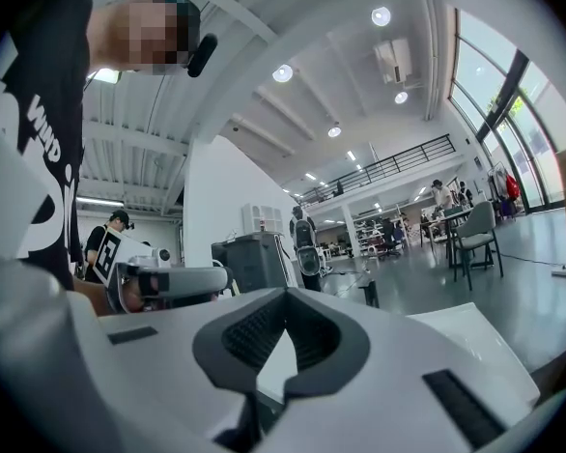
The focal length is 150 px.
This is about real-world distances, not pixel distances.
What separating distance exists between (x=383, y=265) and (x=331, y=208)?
146.78 inches

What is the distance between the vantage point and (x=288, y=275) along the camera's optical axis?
1.587 meters

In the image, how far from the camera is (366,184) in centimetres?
523.5

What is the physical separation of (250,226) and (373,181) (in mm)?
5400

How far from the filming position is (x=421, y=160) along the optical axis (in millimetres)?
3834

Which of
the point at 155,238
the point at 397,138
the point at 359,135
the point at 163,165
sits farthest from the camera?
the point at 359,135

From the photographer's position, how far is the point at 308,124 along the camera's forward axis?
18.253 feet

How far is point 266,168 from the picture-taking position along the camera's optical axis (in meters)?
7.777

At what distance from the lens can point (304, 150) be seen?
6783mm

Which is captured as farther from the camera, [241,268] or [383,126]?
[383,126]

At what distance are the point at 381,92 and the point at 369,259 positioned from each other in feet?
20.514

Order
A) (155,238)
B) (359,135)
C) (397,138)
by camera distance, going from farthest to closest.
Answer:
(359,135), (397,138), (155,238)

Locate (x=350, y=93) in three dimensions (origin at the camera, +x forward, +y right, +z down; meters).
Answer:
(3.829, 2.459, -4.928)

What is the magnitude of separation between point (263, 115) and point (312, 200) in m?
4.660

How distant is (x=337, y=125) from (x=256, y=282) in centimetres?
691.8

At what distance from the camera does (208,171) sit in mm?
1629

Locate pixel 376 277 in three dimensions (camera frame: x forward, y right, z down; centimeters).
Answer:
(243.8, 178.0, 101.4)

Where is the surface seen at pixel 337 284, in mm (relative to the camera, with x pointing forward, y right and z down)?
(2691, 1071, 1165)

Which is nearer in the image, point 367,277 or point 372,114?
point 367,277

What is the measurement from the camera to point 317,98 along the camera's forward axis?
4108 millimetres

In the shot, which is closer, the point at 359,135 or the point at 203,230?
the point at 203,230

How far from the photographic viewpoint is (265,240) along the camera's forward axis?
145.3 centimetres

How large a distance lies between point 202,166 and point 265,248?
124.4cm
